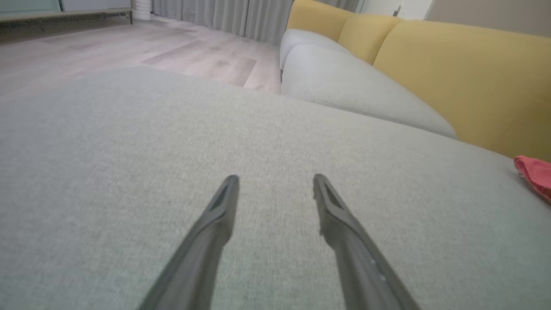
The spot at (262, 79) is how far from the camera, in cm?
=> 171 cm.
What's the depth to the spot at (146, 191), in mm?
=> 173 mm.
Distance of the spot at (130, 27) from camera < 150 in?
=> Yes.
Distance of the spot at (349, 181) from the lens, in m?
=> 0.24 m.
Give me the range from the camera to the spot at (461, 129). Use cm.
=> 72 cm.
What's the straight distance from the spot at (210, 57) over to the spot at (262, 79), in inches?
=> 23 in.
